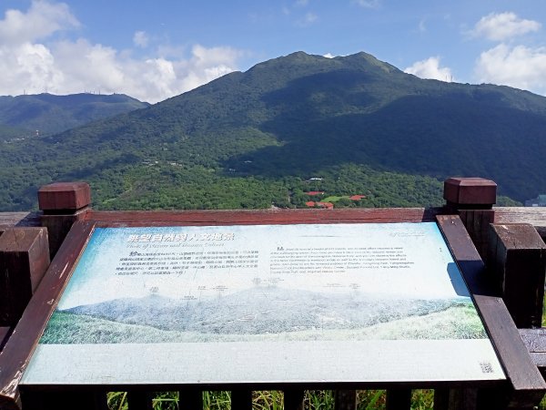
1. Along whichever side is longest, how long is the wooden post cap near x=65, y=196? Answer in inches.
About 5 inches.
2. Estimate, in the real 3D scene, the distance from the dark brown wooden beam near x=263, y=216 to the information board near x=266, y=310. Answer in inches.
About 13 inches.
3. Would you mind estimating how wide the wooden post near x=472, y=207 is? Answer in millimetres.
About 120 millimetres.
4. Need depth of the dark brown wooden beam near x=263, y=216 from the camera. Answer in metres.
About 1.79 metres.
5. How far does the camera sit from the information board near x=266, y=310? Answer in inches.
About 60 inches.
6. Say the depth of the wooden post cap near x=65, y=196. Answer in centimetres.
About 177 centimetres.
